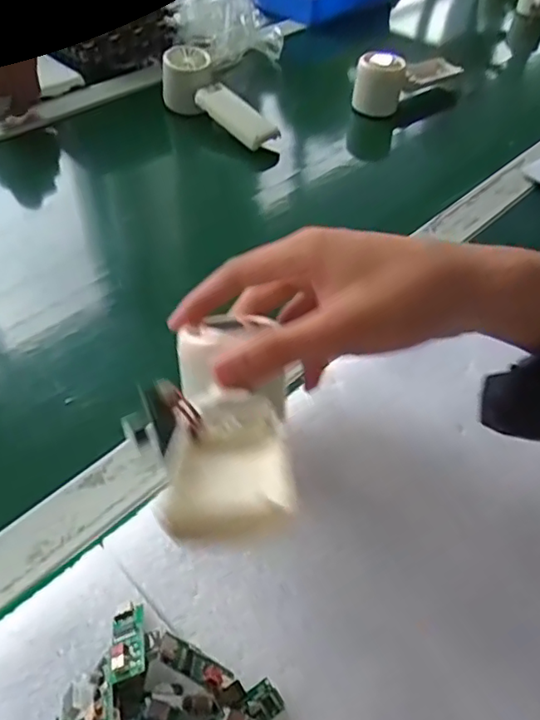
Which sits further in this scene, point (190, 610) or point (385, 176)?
point (385, 176)

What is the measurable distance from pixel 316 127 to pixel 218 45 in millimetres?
580

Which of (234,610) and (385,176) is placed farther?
(385,176)

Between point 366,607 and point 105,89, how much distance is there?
2.171 ft

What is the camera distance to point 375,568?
295 millimetres

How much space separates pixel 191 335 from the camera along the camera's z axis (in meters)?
0.295

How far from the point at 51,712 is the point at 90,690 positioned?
0.86 inches

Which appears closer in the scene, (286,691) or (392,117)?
(286,691)

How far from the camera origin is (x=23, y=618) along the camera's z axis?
10.50 inches

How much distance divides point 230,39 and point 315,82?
50.5cm

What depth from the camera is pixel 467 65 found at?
1090 millimetres

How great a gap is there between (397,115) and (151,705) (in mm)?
694

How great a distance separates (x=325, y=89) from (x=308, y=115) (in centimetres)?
7.9

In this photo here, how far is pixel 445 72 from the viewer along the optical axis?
0.737 meters

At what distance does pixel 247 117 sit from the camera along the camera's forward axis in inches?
24.29

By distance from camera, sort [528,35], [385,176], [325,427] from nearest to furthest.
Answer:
1. [325,427]
2. [385,176]
3. [528,35]

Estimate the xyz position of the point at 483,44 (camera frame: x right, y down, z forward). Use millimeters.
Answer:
(389, -576, 1056)

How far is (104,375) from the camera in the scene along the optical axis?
414 mm

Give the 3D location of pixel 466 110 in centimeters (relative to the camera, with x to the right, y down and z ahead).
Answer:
(37.9, -48.1, 111.4)

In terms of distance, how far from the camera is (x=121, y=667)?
9.30 inches

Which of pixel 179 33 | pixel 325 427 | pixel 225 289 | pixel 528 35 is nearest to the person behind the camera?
pixel 225 289

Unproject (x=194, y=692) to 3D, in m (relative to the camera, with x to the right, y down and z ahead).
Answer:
(-0.031, 0.138, 0.240)

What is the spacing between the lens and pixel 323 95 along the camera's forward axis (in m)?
1.246
